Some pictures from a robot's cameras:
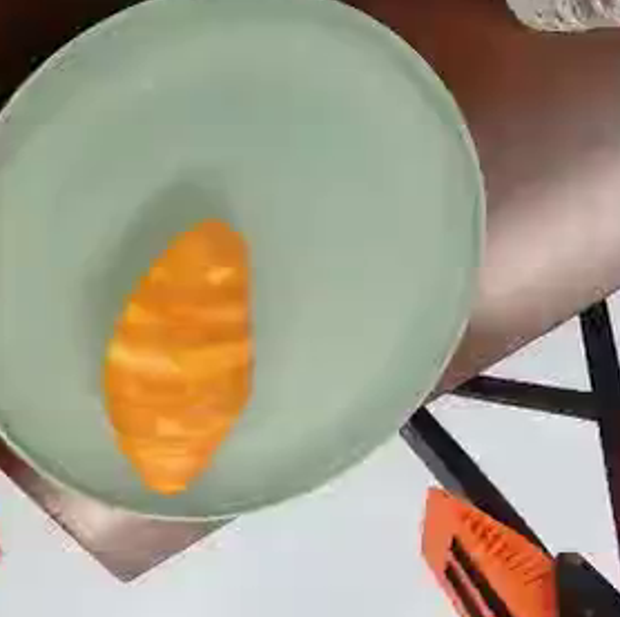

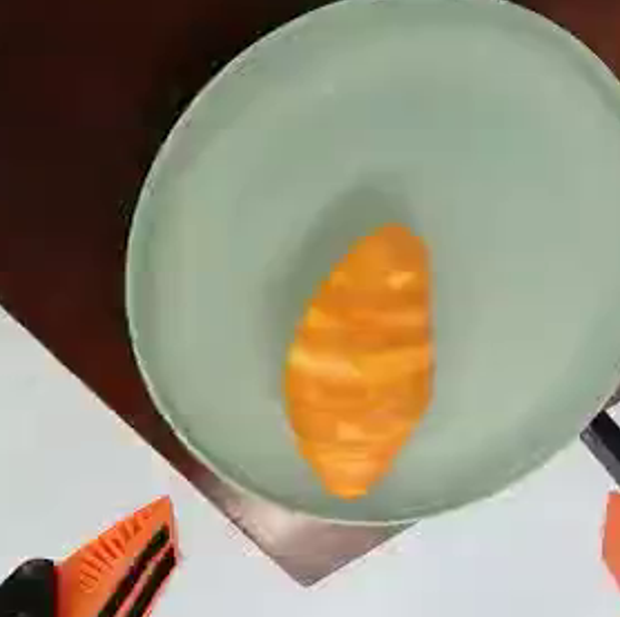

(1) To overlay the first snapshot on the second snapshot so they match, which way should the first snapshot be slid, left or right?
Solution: right
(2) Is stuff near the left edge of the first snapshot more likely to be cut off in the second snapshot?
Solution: no
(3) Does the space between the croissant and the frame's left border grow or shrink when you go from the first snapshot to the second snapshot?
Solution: grow
